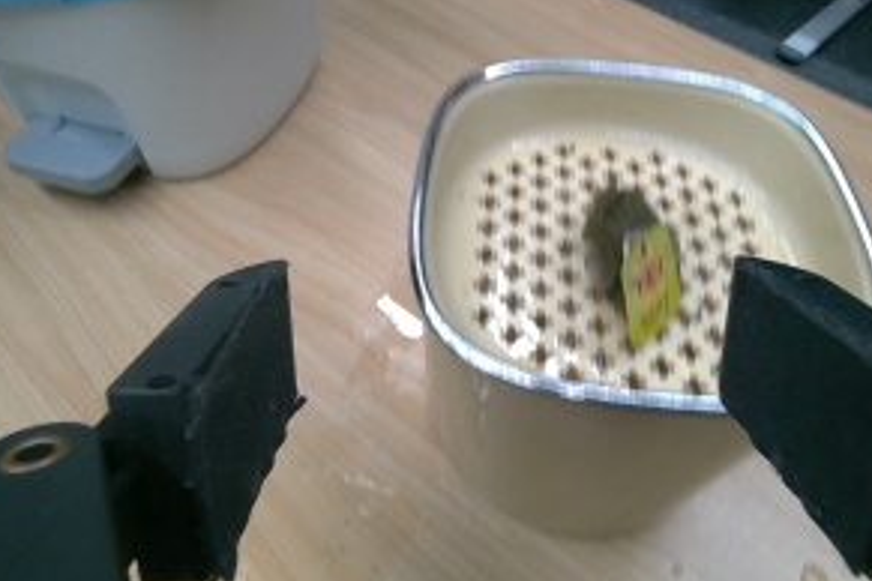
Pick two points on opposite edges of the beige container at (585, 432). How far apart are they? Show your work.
True span ≈ 17.1 cm
Edge pixels: (651, 67), (651, 519)
Apparent span = 519 − 67 = 452 px
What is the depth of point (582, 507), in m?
0.232
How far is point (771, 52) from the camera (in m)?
1.638
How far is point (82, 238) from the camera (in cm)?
35.3
